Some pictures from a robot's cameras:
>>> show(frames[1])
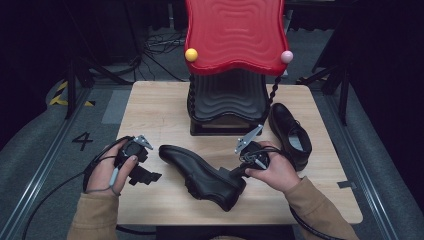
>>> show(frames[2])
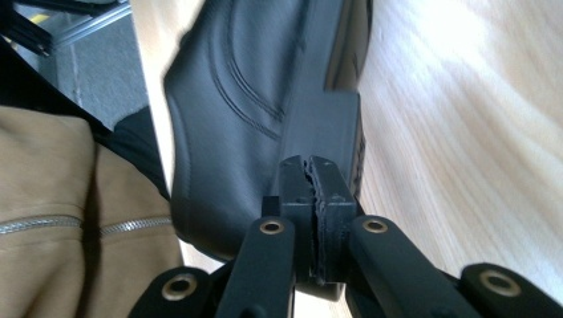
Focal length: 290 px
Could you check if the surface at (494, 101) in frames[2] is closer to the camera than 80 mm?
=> No
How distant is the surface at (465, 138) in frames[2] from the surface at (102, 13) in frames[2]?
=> 1526 mm
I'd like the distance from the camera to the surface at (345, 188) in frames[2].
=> 83 mm
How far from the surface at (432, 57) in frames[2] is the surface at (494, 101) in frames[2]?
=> 47 mm
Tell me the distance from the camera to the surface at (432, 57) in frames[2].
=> 193 mm
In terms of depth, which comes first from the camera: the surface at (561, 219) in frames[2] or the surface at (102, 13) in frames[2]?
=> The surface at (561, 219) in frames[2]
